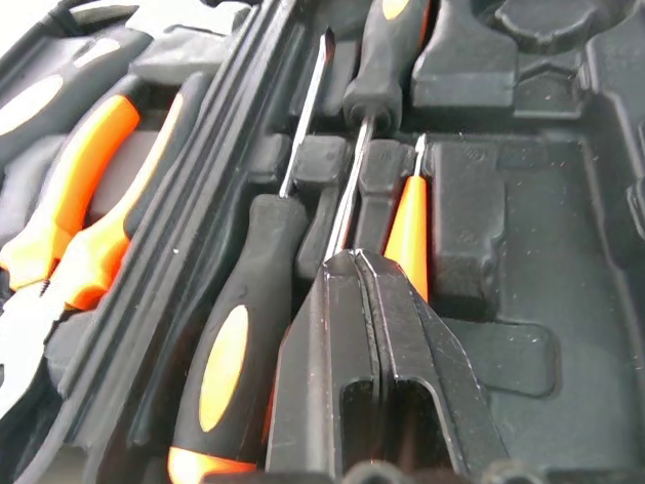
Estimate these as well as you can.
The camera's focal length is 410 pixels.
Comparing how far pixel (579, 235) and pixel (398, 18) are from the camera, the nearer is pixel (579, 235).
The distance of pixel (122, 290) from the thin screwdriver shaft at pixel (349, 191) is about 0.073 m.
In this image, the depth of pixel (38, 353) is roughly 0.115 m.
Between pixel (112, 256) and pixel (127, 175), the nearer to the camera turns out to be pixel (112, 256).
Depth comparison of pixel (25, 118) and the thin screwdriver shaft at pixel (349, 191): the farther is pixel (25, 118).
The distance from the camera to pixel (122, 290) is 0.117 m.
